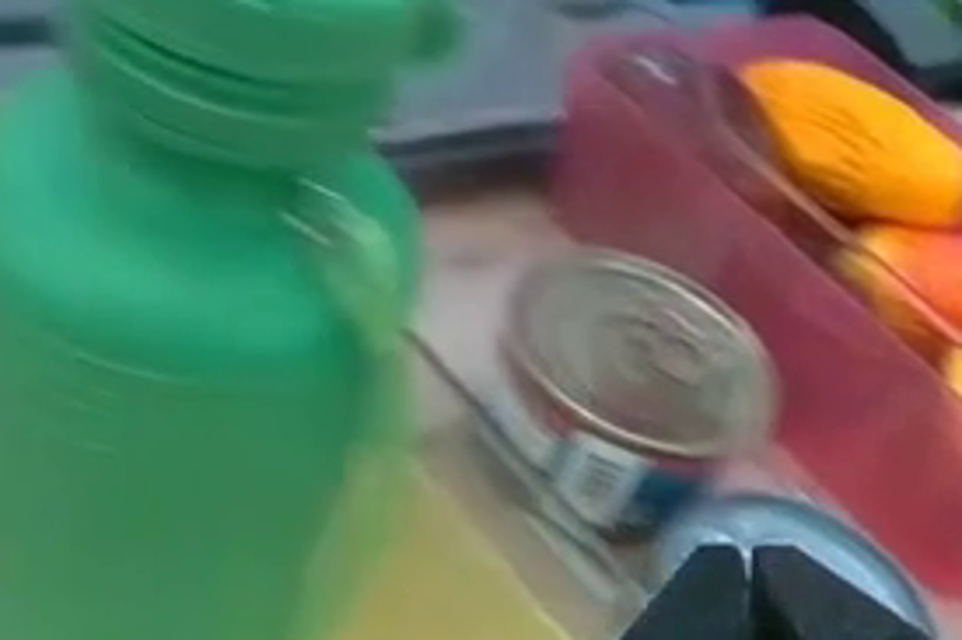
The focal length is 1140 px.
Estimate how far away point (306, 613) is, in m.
0.21
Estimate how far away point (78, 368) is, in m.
0.16
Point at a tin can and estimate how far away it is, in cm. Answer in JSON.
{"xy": [634, 396], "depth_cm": 32.8}
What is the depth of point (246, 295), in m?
0.16
